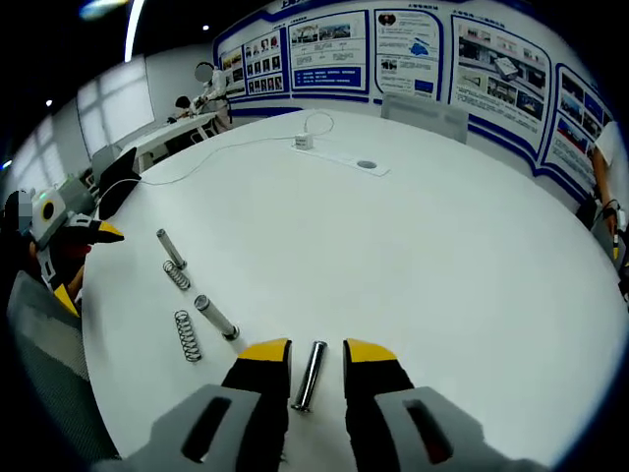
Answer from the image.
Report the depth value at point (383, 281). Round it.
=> 20cm.
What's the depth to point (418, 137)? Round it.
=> It's 60cm away.
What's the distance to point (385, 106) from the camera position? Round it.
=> Depth: 80cm.
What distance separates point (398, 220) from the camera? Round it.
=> About 27cm.
